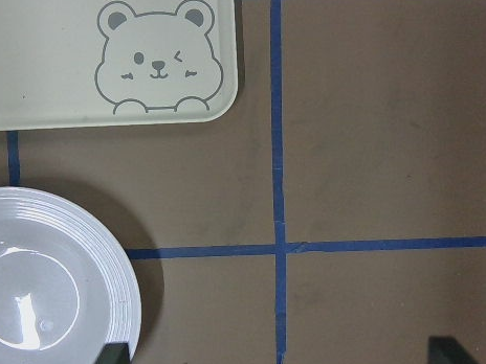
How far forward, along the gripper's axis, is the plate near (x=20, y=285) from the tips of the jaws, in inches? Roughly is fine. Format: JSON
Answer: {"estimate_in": 11}
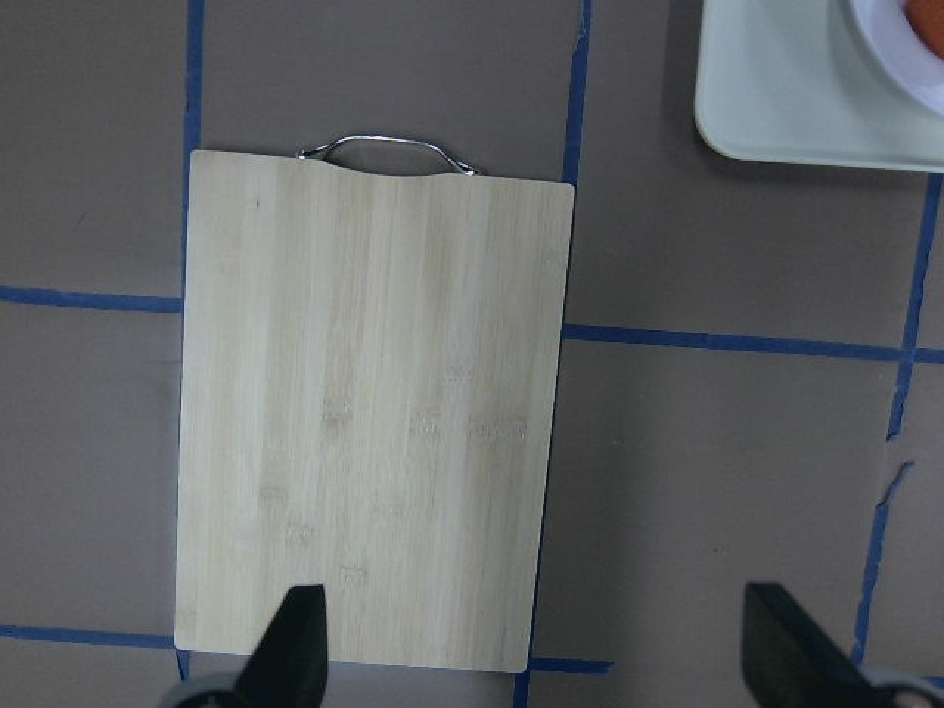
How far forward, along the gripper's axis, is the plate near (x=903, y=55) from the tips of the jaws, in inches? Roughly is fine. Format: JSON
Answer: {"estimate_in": 12}
